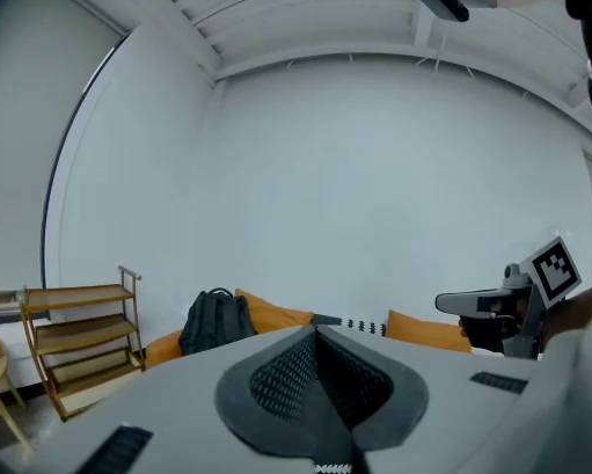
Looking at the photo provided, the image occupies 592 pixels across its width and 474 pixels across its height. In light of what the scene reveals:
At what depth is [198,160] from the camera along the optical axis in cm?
147.3

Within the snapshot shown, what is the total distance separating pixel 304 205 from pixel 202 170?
1.022 metres

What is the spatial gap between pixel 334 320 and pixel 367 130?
130.9 centimetres

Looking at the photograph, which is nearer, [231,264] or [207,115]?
[231,264]

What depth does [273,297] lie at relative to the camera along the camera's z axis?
1176mm

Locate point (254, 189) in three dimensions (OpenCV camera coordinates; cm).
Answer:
(-31.4, -35.4, 127.7)

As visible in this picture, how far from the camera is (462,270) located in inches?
31.81

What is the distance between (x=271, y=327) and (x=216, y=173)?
1.273 meters

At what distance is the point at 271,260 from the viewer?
1.198 metres

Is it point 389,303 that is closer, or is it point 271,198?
point 389,303

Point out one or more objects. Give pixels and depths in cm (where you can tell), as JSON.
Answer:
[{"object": "black backpack", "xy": [217, 320], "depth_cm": 81.0}, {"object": "rack", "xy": [81, 343]}]

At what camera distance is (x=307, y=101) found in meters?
1.205

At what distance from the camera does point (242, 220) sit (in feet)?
4.223

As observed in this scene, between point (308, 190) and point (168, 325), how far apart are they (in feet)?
5.525

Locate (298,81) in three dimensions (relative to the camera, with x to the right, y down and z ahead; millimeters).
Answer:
(-16, -1369, 1247)

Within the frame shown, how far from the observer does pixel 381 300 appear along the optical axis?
96.4cm

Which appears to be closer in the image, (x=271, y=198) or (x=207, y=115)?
(x=271, y=198)

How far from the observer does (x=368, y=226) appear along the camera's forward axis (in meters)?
1.021
